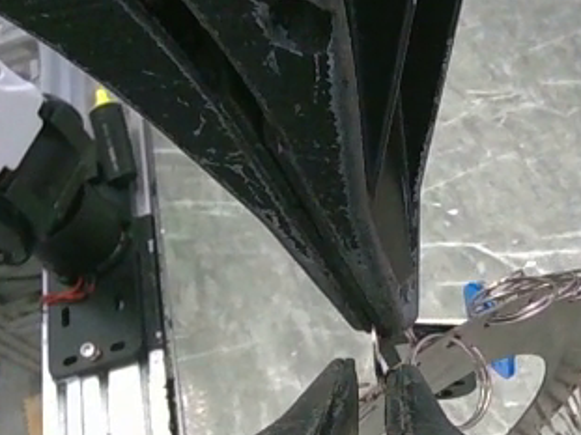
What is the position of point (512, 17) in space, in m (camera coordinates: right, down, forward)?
(0.176, -0.159, 0.579)

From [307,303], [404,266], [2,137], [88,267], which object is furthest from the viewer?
[88,267]

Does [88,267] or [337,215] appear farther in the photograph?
[88,267]

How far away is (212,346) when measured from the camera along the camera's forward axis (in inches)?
20.02

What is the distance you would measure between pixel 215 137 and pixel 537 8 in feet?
1.734

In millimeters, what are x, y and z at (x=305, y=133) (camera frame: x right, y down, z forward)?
(2, -12, 107)

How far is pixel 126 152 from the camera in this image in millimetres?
603

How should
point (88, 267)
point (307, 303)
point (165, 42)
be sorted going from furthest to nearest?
1. point (88, 267)
2. point (307, 303)
3. point (165, 42)

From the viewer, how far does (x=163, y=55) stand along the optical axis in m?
0.102

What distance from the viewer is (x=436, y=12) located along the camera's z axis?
135 millimetres

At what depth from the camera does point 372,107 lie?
124mm

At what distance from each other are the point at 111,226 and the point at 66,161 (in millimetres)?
79

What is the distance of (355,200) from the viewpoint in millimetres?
117

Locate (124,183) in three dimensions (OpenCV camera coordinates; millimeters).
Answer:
(-125, -24, 592)

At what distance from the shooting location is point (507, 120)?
0.531 metres

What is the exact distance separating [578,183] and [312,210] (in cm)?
41.4

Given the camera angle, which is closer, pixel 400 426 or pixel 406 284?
pixel 400 426

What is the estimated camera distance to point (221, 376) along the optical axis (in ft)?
1.624

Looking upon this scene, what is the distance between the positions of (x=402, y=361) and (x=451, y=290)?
1.092 ft

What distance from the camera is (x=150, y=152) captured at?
614mm

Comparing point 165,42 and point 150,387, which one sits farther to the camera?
point 150,387

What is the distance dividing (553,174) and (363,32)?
0.410 metres

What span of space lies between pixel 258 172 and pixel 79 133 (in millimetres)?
384
